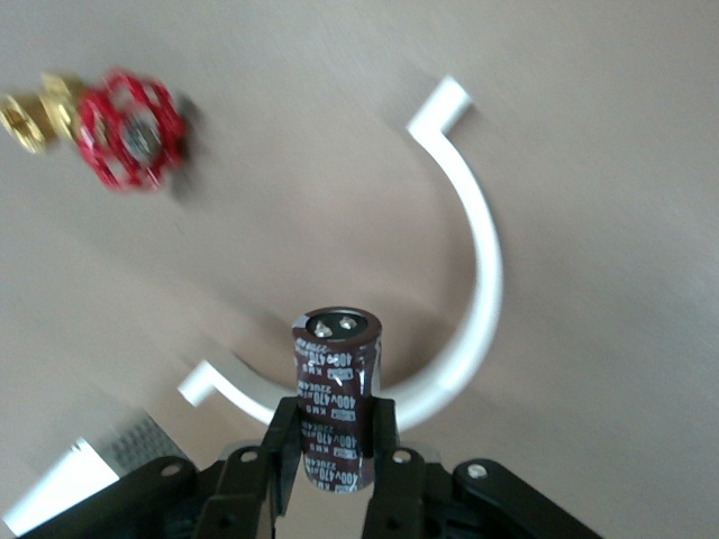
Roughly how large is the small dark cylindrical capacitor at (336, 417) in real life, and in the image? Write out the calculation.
Actual size ≈ 6.4 cm
Edges: (336, 308), (336, 491)
Size in pixels = 491 - 308 = 183 px
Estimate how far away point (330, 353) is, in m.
0.136
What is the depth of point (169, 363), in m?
0.253
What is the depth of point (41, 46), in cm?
22.1
